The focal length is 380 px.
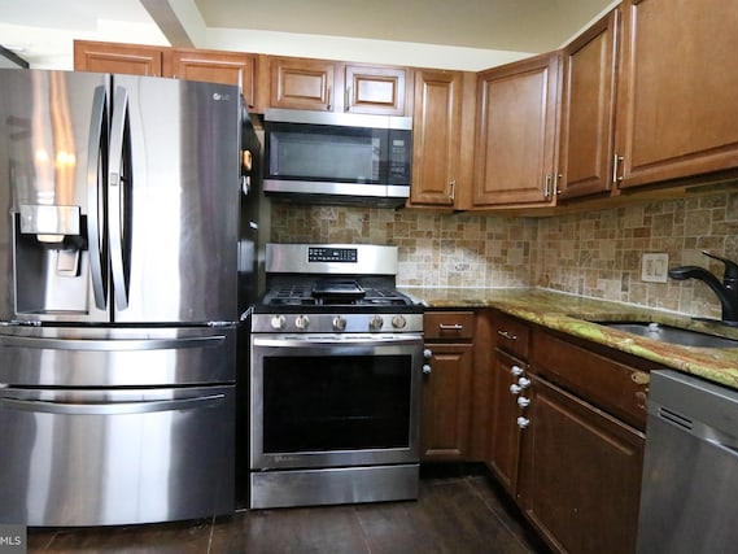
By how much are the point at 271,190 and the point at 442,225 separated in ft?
3.65

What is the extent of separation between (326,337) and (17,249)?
4.01 ft

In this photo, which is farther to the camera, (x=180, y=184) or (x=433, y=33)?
(x=433, y=33)

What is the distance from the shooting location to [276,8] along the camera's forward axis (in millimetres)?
1977

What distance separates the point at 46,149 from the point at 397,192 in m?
1.49

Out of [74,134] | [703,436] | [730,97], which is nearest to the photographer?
[703,436]

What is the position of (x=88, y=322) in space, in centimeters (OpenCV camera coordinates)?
(-107, 17, 138)

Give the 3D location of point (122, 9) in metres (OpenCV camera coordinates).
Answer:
(-1.32, -1.43, 1.96)

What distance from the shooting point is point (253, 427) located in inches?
63.4

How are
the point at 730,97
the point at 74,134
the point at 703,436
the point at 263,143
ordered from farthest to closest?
the point at 263,143
the point at 74,134
the point at 730,97
the point at 703,436

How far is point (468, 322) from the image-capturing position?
190 cm

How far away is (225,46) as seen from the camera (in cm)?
216

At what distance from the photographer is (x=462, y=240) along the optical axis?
2.46 meters

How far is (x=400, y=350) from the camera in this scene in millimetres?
1721

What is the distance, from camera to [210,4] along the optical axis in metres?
1.94

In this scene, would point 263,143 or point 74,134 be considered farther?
point 263,143

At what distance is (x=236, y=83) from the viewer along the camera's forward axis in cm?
189

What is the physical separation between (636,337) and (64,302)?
1.94 meters

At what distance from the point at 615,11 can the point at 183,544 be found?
8.72 feet

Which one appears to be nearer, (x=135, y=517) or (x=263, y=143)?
(x=135, y=517)

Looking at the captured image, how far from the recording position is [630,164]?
1.43m

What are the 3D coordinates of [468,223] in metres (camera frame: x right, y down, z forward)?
(0.64, -0.34, 2.47)

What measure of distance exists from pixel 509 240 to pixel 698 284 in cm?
108
